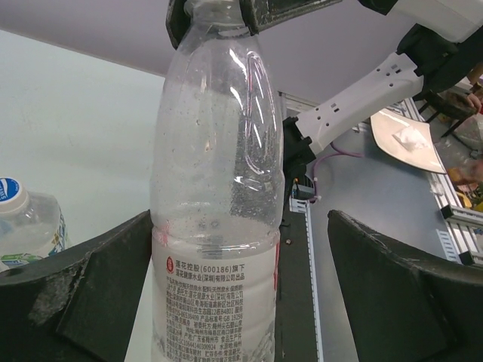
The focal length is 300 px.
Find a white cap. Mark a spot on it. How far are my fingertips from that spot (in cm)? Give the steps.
Where the fingertips would meet: pixel (240, 218), depth ≈ 14.9 cm
White cap: pixel (13, 195), depth ≈ 25.3 cm
Forward = object depth - fingertip depth = 25.3 - 14.9 = 10.4 cm
Right of the fingertips ≈ -19.8 cm
Down from the fingertips ≈ -0.7 cm
Straight-line distance = √(forward² + right² + down²) = √(10.4² + (-19.8)² + (-0.7)²) = 22.4 cm
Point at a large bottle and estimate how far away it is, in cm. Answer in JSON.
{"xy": [216, 180], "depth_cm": 11.8}
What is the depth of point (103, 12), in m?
0.637
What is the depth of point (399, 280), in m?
0.081
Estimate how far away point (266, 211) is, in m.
0.128
